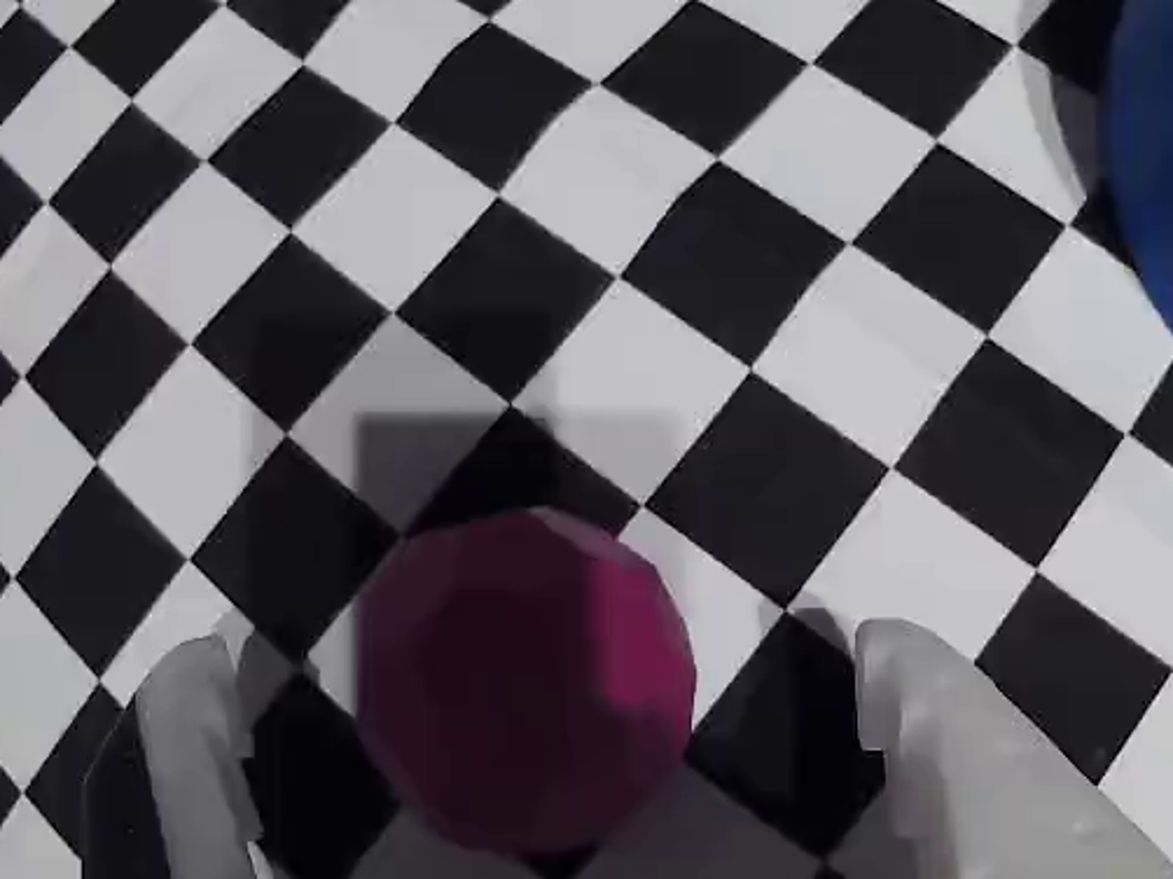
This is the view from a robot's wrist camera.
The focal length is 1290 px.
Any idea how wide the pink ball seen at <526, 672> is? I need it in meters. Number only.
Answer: 0.032
